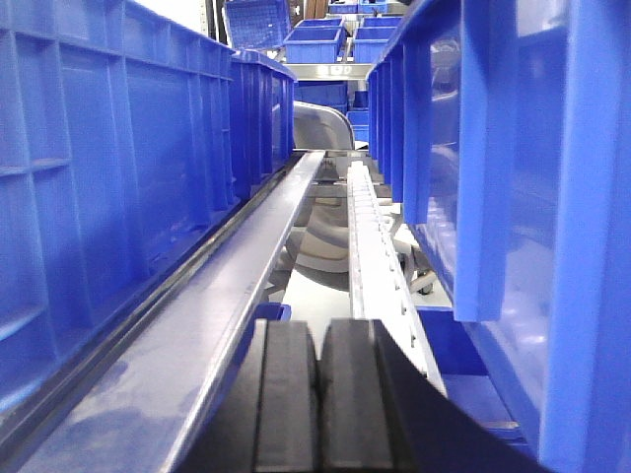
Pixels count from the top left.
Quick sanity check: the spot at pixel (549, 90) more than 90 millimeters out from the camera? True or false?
true
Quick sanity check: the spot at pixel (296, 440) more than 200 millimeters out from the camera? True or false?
false
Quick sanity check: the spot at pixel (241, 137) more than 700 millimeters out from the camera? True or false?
false
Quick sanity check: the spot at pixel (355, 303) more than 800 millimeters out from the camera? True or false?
false
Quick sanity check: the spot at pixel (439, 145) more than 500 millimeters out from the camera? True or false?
false
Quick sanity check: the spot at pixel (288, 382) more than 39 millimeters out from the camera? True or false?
true
